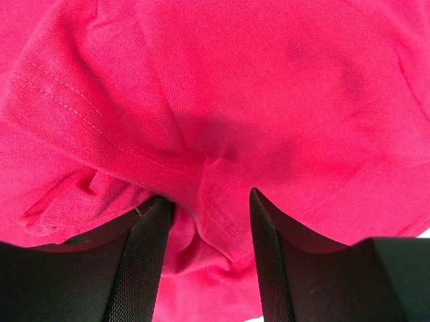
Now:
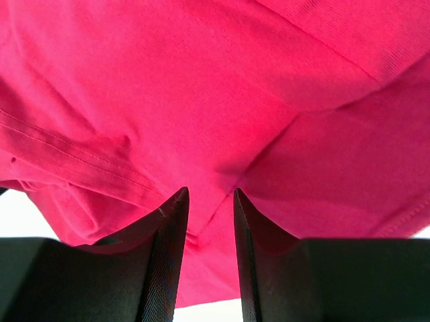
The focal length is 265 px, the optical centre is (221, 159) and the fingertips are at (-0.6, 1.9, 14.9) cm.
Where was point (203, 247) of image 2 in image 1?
[238, 273]
